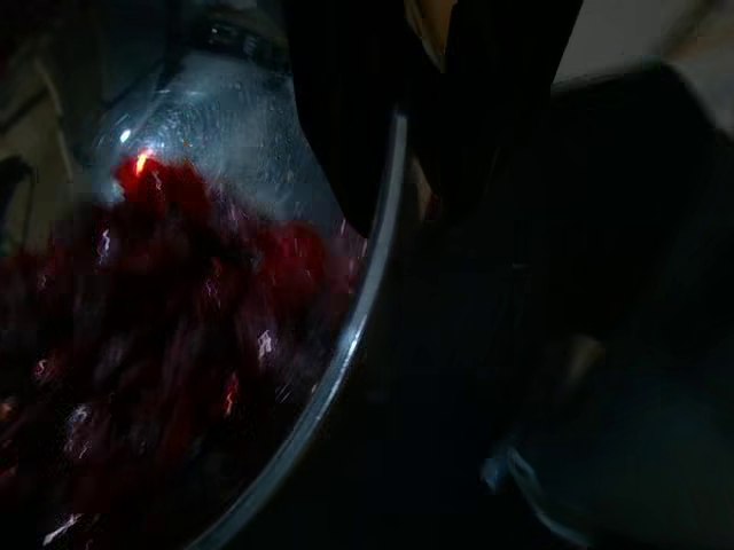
farther from camera (the point at column 234, row 261 vs the point at column 151, row 144) ... The point at column 151, row 144.
the point at column 174, row 108 to the point at column 178, row 227 dist ... 59 mm.
the point at column 118, row 212 camera depth ... 178 mm.
